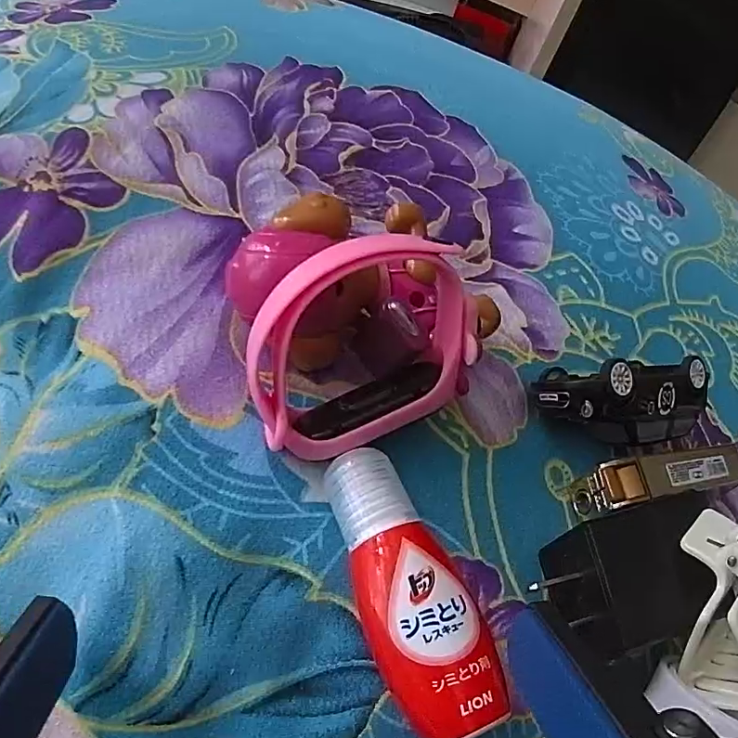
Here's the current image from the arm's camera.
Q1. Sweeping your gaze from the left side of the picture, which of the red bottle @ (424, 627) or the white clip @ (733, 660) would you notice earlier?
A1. the red bottle

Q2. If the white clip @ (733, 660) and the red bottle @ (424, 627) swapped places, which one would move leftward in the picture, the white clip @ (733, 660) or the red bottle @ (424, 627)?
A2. the white clip

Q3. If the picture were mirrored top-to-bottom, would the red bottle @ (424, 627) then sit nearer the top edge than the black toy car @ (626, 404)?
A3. yes

